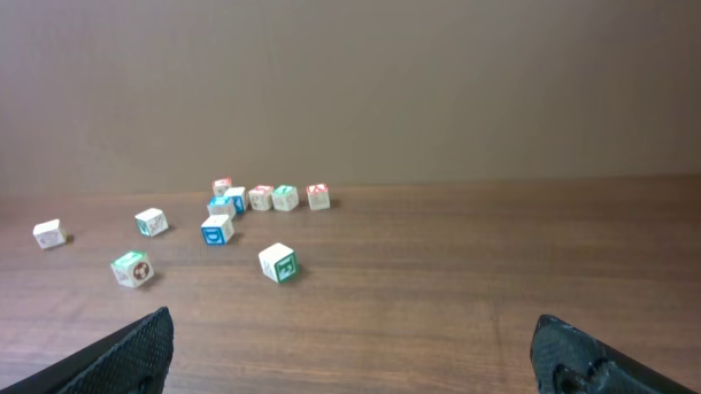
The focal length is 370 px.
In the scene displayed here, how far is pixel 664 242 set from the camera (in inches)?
16.16

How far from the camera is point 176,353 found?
13.47 inches

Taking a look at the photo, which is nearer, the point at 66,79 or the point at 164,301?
the point at 164,301

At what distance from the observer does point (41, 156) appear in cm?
70.9

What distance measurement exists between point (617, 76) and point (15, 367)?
77.9cm

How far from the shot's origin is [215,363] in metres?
0.33

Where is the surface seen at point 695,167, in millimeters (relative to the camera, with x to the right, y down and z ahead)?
(520, -45, 552)

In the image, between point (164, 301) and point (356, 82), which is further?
point (356, 82)

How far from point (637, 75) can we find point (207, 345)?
63.4 centimetres

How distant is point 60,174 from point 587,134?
0.94 m

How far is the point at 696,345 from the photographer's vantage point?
292mm

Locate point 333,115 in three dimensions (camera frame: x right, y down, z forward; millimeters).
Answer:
(-27, -130, 595)

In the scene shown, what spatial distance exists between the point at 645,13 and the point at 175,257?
692 millimetres

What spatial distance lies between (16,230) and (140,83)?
12.73 inches

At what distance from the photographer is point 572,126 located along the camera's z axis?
551mm

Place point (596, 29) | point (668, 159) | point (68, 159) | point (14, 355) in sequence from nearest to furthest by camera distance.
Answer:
point (14, 355), point (596, 29), point (668, 159), point (68, 159)

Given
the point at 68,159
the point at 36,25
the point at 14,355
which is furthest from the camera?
the point at 68,159

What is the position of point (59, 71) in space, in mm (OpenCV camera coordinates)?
(-493, -212, 626)

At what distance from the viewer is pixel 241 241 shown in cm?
51.3

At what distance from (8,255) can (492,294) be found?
668 millimetres

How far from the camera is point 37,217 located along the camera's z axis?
2.177 feet

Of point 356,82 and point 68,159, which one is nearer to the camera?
point 356,82

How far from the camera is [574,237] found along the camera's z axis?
17.31 inches
